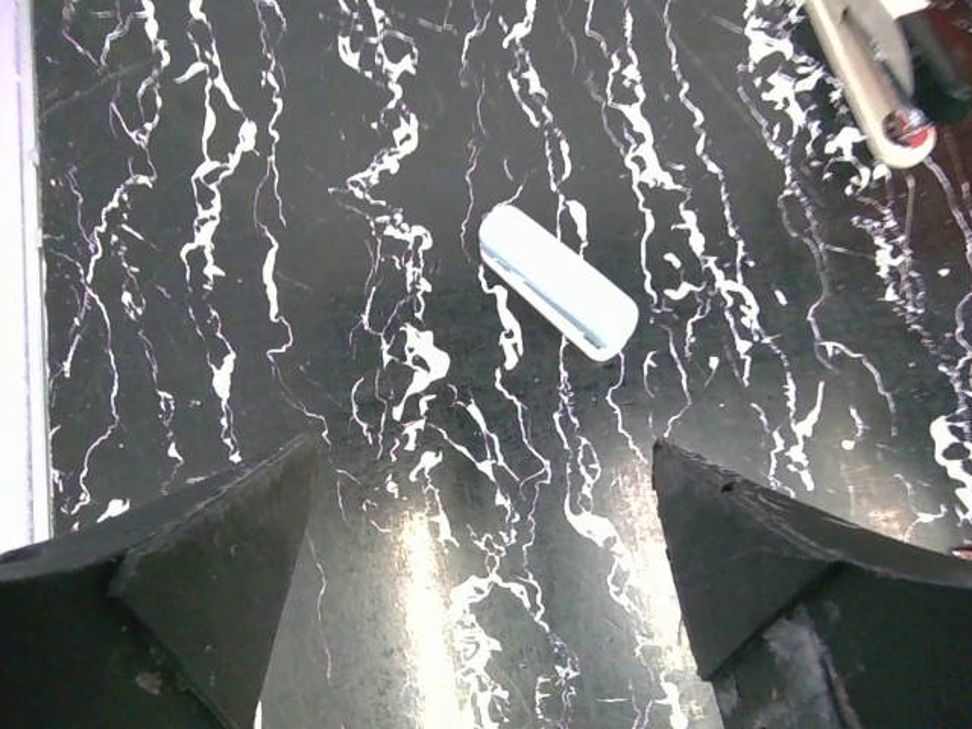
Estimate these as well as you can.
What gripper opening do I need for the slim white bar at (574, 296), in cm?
3.9
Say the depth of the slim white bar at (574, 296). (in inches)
12.5
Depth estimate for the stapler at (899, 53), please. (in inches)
13.4
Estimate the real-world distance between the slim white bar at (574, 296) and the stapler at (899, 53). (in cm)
24.1
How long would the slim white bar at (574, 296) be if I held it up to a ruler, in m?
0.106
